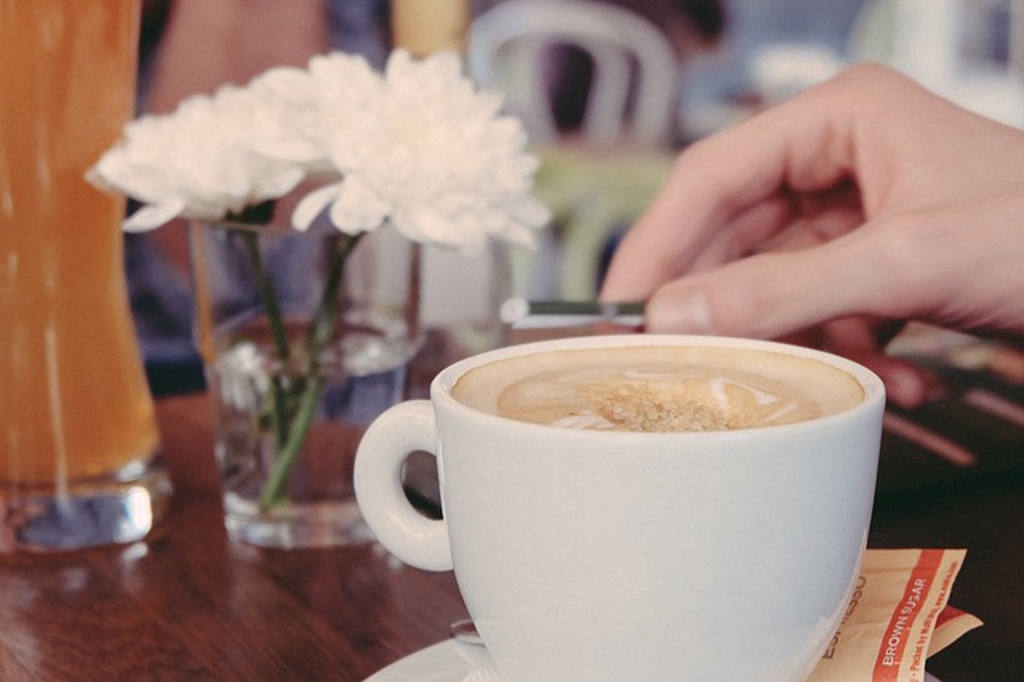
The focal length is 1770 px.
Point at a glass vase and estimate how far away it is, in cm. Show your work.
Pixel: (300, 367)
Edges: (287, 546), (312, 229)
Size in pixels = √((312 − 287)² + (546 − 229)²) = 318 px
Real size ≈ 8.9 cm
Depth = focal length × real size ÷ size in pixels = 1770 × 8.9 ÷ 318 = 49.5 cm
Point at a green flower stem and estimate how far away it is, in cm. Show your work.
Pixel: (311, 383)
Edges: (269, 508), (346, 236)
Size in pixels = √((346 − 269)² + (508 − 236)²) = 283 px
Real size ≈ 7.9 cm
Depth = focal length × real size ÷ size in pixels = 1770 × 7.9 ÷ 283 = 49.4 cm
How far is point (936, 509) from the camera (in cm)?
48.5
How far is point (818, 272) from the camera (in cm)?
48.6
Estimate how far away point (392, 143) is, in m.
0.47
